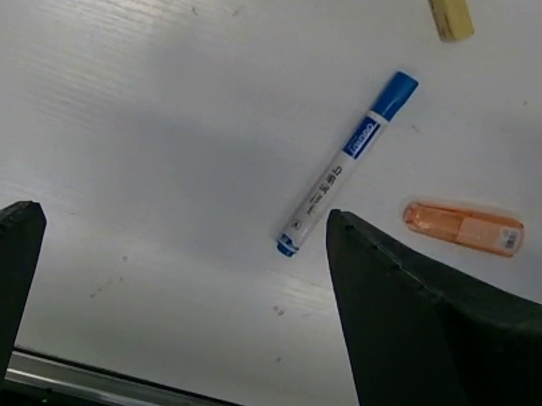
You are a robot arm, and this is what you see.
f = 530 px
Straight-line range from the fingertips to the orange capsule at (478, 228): 0.291 meters.
